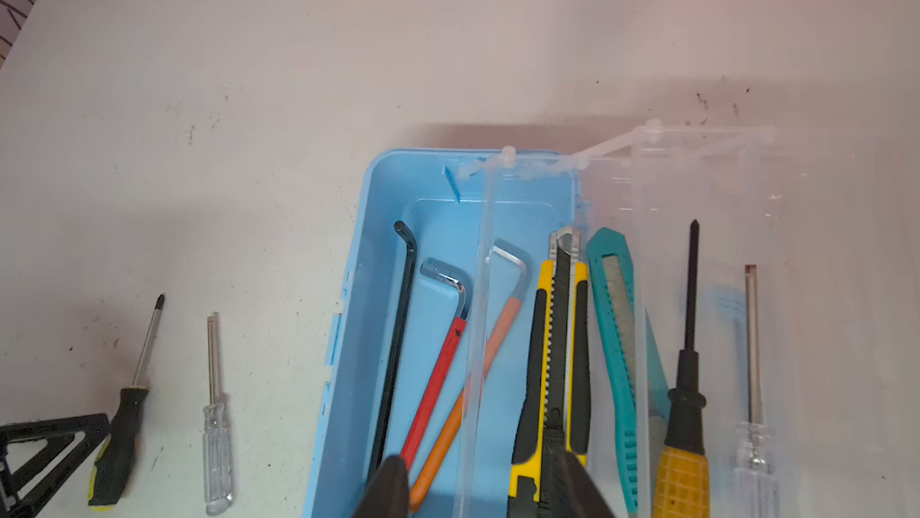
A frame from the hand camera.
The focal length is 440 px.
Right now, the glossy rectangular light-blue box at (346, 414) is 9.0 inches from the gripper tips.
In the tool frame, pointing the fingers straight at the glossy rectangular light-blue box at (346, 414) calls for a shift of 3.2 inches to the left and 5.9 inches down.
